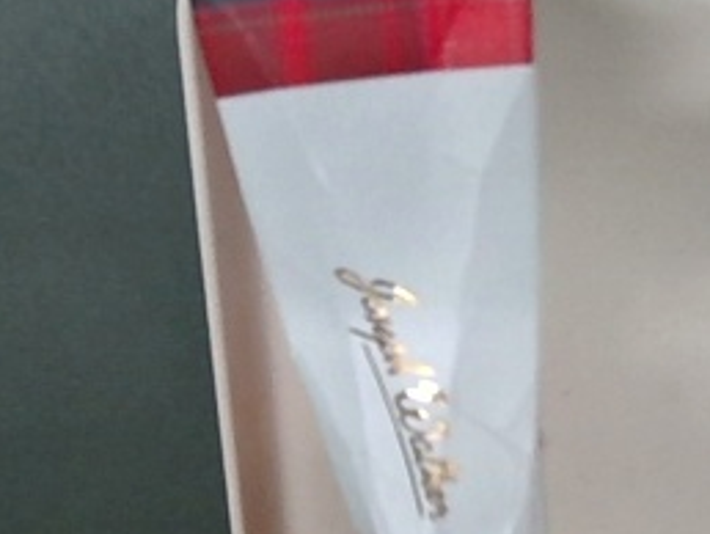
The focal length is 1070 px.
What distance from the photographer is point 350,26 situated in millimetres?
131

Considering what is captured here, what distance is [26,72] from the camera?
0.243m

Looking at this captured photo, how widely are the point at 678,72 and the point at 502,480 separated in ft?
0.401

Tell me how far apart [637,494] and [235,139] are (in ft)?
0.487

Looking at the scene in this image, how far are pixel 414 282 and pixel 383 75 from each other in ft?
0.084

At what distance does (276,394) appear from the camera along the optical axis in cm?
24.9

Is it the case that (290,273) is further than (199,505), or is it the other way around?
(199,505)

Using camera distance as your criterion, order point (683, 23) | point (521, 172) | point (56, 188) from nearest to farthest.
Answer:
point (521, 172), point (683, 23), point (56, 188)

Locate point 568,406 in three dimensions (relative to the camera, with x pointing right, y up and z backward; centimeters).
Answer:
(4.9, -3.2, -23.9)

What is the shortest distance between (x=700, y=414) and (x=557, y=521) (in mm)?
42

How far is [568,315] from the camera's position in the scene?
0.235 metres

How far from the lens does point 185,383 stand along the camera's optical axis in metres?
0.254

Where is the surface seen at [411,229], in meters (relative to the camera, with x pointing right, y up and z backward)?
(0.007, 0.005, -0.133)

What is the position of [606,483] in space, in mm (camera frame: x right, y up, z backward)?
(58, -50, -242)

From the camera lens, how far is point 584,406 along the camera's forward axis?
9.41 inches

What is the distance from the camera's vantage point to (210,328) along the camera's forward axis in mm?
250

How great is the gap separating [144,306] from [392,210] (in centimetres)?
13.0

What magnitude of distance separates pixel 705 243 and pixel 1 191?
0.511 feet

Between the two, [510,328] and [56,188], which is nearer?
[510,328]

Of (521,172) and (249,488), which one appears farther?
(249,488)

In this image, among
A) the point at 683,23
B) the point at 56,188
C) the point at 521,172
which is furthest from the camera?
the point at 56,188

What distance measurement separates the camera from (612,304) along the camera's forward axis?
0.766 ft

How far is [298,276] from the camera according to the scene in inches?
5.41
